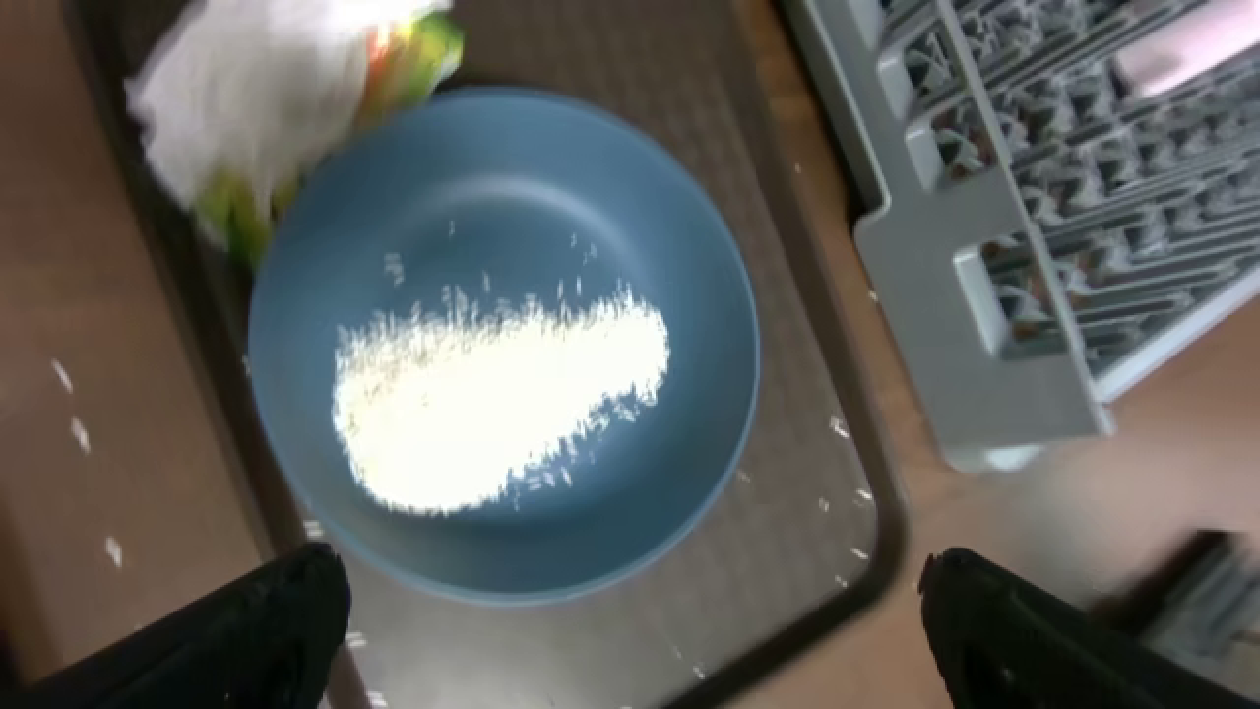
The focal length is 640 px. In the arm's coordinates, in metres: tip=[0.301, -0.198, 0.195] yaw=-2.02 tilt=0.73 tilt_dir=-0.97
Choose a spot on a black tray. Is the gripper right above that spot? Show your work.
Black tray: at (784, 562)
Going straight down, the gripper lands at: (441, 502)
Offset right in the picture ≈ 0.180 m
Offset up in the picture ≈ -0.034 m
Picture right, in the arm's axes = (cos(yaw), sin(yaw)) = (cos(-2.02), sin(-2.02)) = (-0.434, -0.901)
Picture up, in the arm's axes = (-sin(yaw), cos(yaw)) = (0.901, -0.434)
Move = offset right × picture right + offset up × picture up = 0.180 × (-0.434, -0.901) + (-0.034) × (0.901, -0.434) = (-0.109, -0.147) m
Goal = tip + move = (0.301, -0.198) + (-0.109, -0.147) = (0.192, -0.345) m
Length of the move = √((-0.109)² + (-0.147)²) = 0.183 m
Lined up (within 0.02 m)? 0.183 ≥ 0.02, so no
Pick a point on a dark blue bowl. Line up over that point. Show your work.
Dark blue bowl: at (504, 164)
Going straight down, the gripper lands at: (441, 502)
Offset right in the picture ≈ 0.016 m
Offset up in the picture ≈ 0.147 m
Picture right, in the arm's axes = (cos(yaw), sin(yaw)) = (cos(-2.02), sin(-2.02)) = (-0.434, -0.901)
Picture up, in the arm's axes = (-sin(yaw), cos(yaw)) = (0.901, -0.434)
Move = offset right × picture right + offset up × picture up = 0.016 × (-0.434, -0.901) + 0.147 × (0.901, -0.434) = (0.126, -0.078) m
Goal = tip + move = (0.301, -0.198) + (0.126, -0.078) = (0.427, -0.276) m
Length of the move = √(0.126² + (-0.078)²) = 0.148 m
Lined up before moving (within 0.02 m)? 0.148 ≥ 0.02, so no
